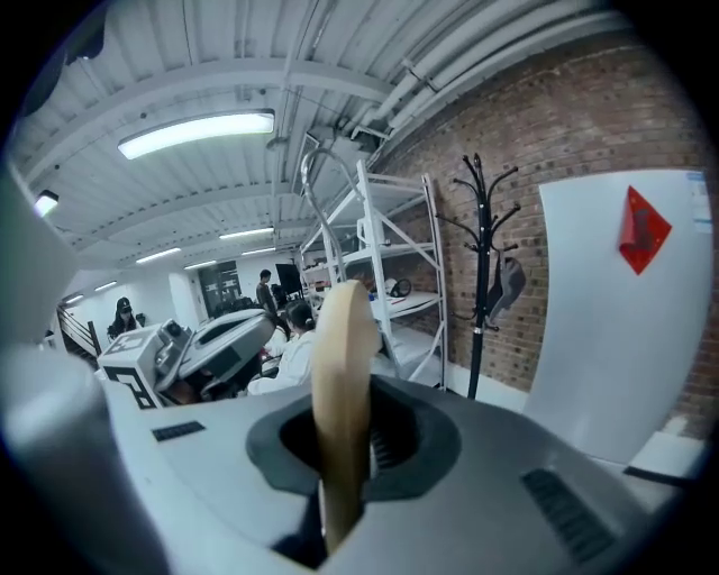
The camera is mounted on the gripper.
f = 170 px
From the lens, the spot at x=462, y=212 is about 1064 mm away.
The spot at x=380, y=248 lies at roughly 1039 mm from the camera.
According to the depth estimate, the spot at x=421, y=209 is 1374 mm from the camera.
